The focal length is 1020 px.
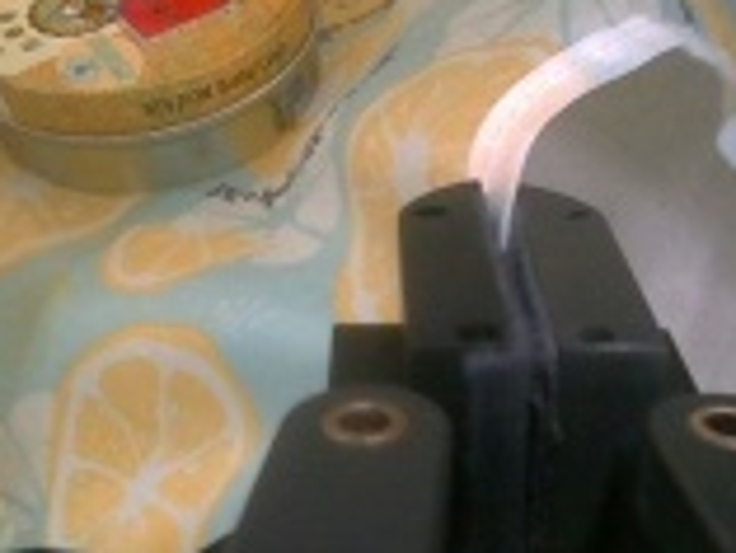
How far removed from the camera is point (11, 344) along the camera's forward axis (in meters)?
0.202

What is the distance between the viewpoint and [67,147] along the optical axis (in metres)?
0.214

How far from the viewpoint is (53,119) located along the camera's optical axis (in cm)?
21.0

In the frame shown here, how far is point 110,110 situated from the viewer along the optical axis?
0.208 meters

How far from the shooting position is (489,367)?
0.077m

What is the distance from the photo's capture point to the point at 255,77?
0.215 meters

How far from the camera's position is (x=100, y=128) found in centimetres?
21.1

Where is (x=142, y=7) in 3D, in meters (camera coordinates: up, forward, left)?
(0.055, 0.220, 0.046)

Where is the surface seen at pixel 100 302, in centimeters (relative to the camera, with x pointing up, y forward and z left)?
(-0.6, 20.5, 5.3)

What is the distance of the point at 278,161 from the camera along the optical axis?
22.2 cm

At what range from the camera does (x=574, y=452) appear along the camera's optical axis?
0.077m

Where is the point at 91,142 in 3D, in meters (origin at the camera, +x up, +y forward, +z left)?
(0.026, 0.212, 0.056)

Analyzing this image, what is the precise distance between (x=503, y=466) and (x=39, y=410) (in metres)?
0.137
